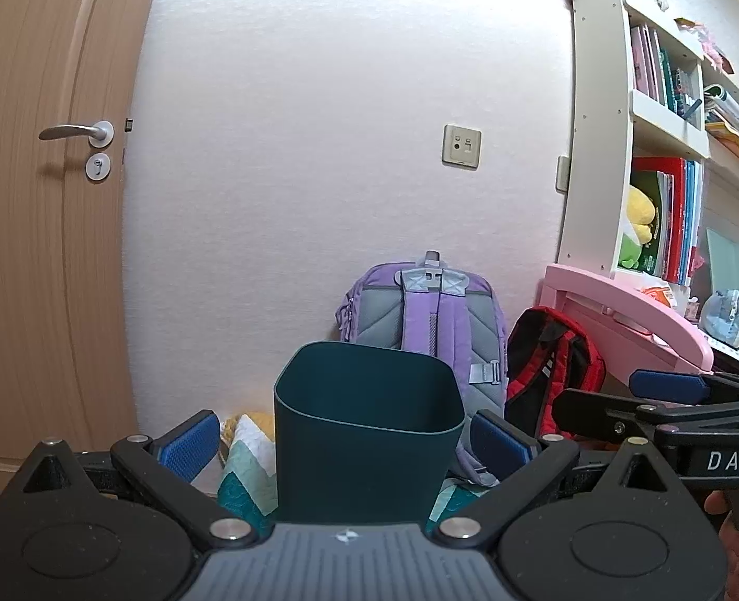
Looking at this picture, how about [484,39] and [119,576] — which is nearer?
[119,576]

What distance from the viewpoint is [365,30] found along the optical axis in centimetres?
68.1

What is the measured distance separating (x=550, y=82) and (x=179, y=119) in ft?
2.74

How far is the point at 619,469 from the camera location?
73 mm

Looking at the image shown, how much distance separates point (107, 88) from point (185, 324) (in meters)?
0.53

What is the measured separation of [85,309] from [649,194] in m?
1.22

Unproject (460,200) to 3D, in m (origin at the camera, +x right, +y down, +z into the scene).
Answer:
(0.196, -0.216, 0.812)

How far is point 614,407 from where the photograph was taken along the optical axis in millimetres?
149

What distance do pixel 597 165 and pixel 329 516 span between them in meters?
0.83

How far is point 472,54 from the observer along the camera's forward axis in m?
0.72

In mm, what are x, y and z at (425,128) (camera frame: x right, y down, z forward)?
(119, -359, 761)

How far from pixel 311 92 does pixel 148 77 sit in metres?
0.35

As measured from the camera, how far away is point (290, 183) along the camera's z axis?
752mm

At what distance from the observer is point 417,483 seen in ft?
1.30

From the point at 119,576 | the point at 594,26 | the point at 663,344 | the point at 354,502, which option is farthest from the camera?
the point at 594,26

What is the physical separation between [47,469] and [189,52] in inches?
33.32

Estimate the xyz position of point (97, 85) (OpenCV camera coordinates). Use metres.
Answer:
(-0.500, -0.417, 0.523)

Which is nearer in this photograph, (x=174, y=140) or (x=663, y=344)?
(x=663, y=344)

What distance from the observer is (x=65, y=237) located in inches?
22.85

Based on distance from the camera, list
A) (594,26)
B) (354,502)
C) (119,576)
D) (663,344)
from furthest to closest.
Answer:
(594,26)
(663,344)
(354,502)
(119,576)

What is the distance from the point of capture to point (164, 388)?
2.686ft

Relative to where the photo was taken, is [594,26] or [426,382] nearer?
[426,382]

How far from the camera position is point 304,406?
1.882ft
